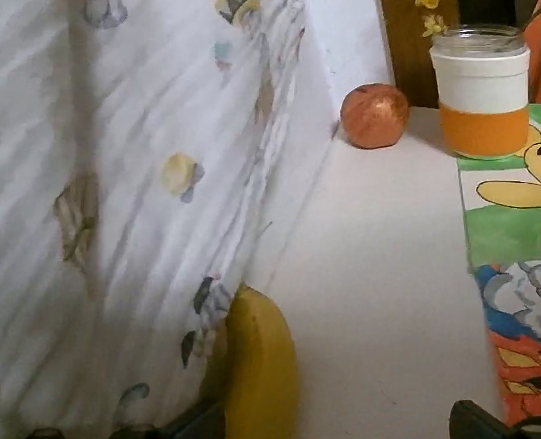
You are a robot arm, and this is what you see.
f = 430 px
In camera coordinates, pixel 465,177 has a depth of 31.3 centimeters.
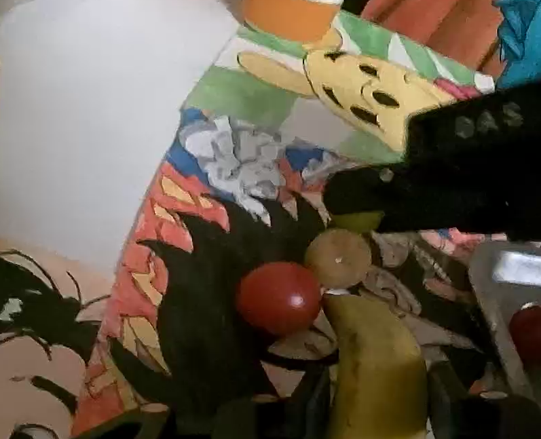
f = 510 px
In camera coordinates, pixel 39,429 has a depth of 13.5 centimeters.
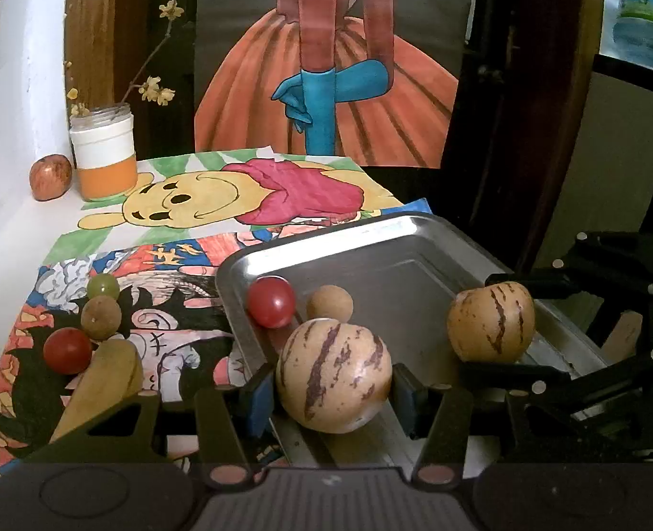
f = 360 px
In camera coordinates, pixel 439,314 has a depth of 22.9 centimeters.
